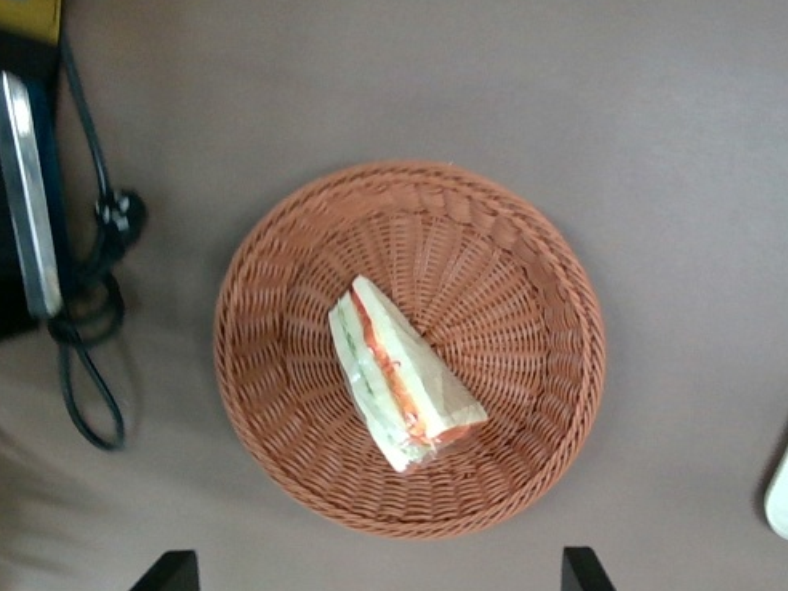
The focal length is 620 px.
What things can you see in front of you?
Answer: I can see a wicker basket with a wrapped sandwich in it, a dark cable beside a dark object with a silvery strip, and part of a white object at the right edge.
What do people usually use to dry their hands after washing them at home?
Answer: A towel
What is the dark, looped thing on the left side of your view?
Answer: A bundled cable
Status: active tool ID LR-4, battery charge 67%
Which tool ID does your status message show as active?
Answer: The active tool ID is LR-4.
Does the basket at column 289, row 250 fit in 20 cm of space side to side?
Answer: no
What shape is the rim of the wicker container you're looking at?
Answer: Its rim is round, close to a circle.
